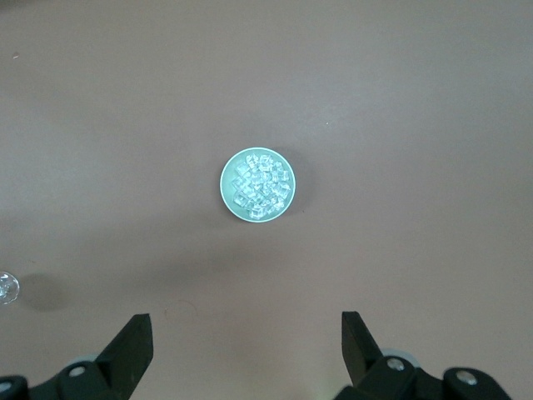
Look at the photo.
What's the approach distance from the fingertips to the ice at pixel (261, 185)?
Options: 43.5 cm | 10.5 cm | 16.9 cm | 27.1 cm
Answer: 43.5 cm
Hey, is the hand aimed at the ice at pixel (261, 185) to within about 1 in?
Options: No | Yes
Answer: No
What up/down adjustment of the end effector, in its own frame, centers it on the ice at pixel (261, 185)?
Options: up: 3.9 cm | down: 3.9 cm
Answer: up: 3.9 cm
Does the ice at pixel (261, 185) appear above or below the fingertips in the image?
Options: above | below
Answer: above
